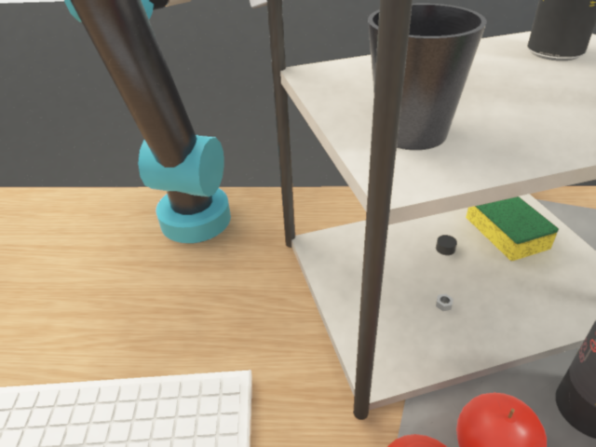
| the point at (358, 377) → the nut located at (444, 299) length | 17.0 cm |
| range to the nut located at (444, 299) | 50.8 cm |
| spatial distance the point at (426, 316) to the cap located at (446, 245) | 10.5 cm |
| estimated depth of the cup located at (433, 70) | 28.9 cm |
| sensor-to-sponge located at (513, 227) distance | 54.9 cm |
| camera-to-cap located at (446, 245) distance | 56.0 cm |
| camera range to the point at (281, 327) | 50.9 cm |
